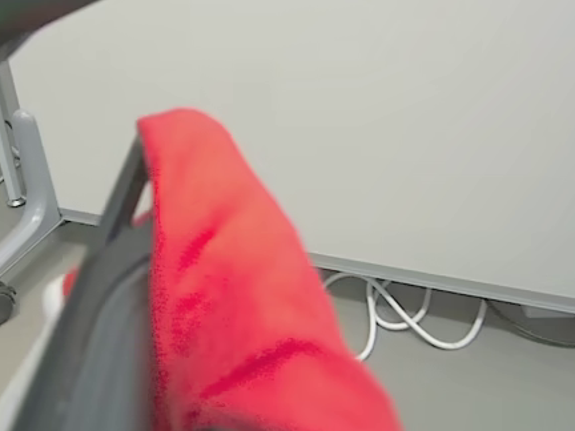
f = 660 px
[request] hey which is further back, the spot at column 549, row 301 or the spot at column 437, row 65
Use a full sentence.
[reply] In this photo, of the spot at column 549, row 301 and the spot at column 437, row 65, the more distant one is the spot at column 549, row 301.
[request] Roughly how far is the spot at column 490, row 141 from the spot at column 549, row 301 in the actual scene? Use a full sentence.
[reply] The spot at column 549, row 301 lies at a distance from the spot at column 490, row 141 of about 20.4 centimetres.
[request] For this photo, is the spot at column 490, row 141 or the spot at column 7, row 28 closer to the camera? Use a full sentence.
[reply] Comparing how far the spot at column 490, row 141 and the spot at column 7, row 28 are from the camera, the nearer is the spot at column 7, row 28.
[request] Calculate the distance from the spot at column 437, row 65 to the spot at column 68, row 144. Use a full sentence.
[reply] The vector from the spot at column 437, row 65 to the spot at column 68, row 144 has a length of 52.1 centimetres.
[request] Is the spot at column 183, row 17 more than 180 centimetres from where the picture was taken?
[reply] no
[request] What's the z-distance of the spot at column 487, row 355 from the camera? Use a full sentence.
[reply] By my estimate, the spot at column 487, row 355 is 82.3 centimetres from the camera.
